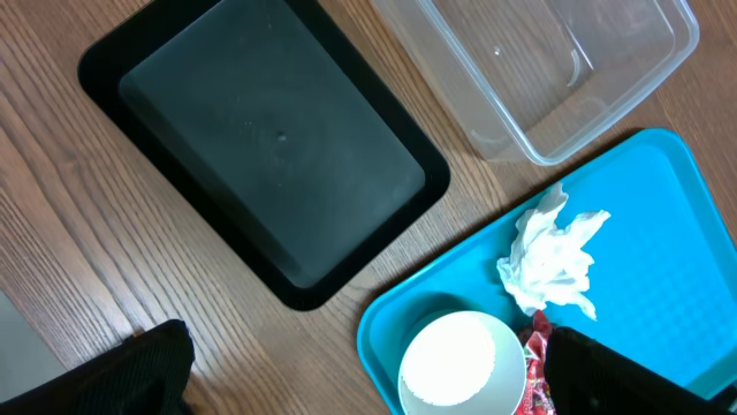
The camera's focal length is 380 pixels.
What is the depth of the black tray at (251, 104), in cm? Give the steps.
Actual size ≈ 20.5 cm
Edge pixels: (185, 196), (350, 44)
Size in the image = √((350 − 185)² + (196 − 44)²) = 224 px
Depth = focal length × actual size / size in the image = 380 × 20.5 / 224 = 34.8 cm
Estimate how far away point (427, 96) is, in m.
0.367
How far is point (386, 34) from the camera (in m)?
0.358
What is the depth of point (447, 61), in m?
0.313
